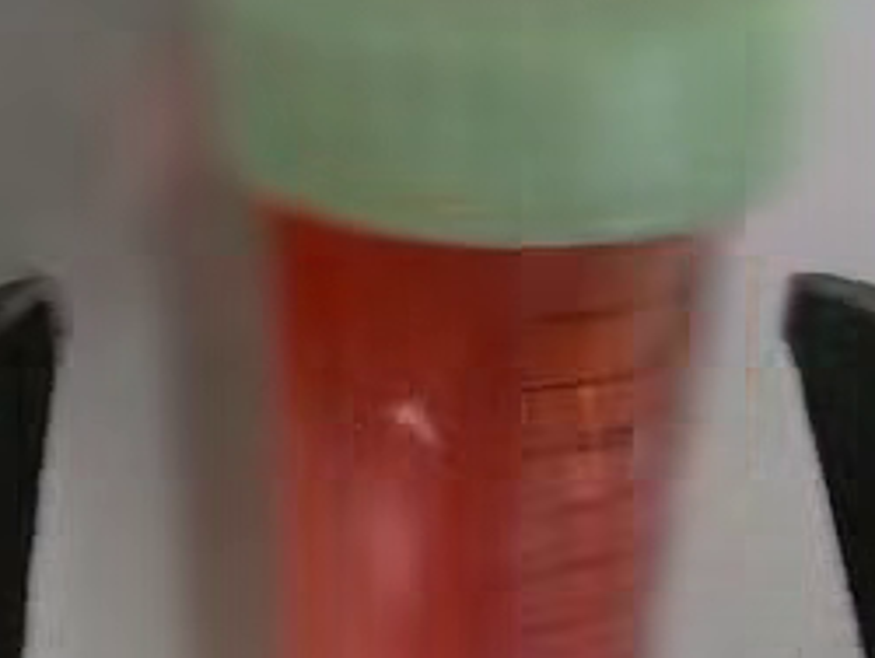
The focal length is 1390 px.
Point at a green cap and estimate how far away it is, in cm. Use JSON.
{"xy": [449, 61], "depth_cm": 7.5}
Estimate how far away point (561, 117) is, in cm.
7.4
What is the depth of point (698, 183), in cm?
8.2
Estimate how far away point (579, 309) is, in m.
0.084
